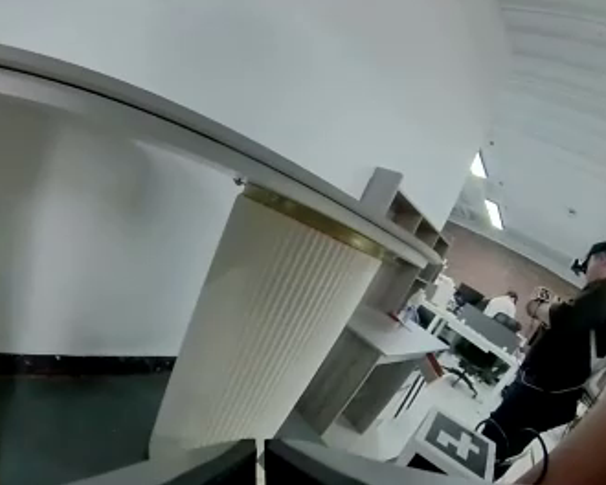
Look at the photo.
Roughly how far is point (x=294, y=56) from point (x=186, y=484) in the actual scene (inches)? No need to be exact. ~38in
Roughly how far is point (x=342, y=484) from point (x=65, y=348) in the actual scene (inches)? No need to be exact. ~36in
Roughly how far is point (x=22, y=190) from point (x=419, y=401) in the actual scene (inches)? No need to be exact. ~109in
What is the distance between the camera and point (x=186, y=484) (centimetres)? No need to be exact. ~5cm
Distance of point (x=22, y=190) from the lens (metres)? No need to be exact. ~0.44m
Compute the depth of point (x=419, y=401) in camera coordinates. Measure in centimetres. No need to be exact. ~209cm
